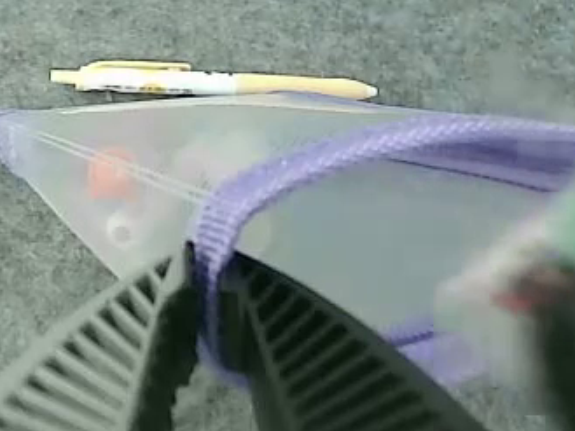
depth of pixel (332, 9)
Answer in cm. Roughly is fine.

Estimated at 38 cm.

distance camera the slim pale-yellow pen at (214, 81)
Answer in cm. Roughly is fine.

Roughly 33 cm from the viewpoint.

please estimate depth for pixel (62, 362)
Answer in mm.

Maybe 102 mm.

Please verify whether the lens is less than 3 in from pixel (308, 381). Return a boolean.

False

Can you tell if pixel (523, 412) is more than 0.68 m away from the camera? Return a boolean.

False

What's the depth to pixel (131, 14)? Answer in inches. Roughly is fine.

14 in.

